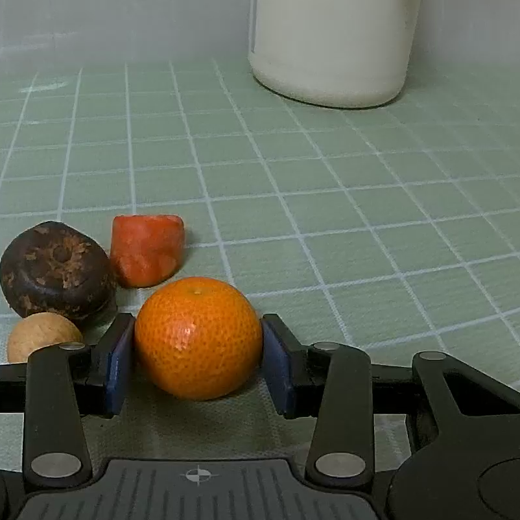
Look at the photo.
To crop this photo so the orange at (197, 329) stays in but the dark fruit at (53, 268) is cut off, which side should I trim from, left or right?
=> Left.
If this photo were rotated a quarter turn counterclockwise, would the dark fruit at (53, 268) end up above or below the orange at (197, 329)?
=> Below.
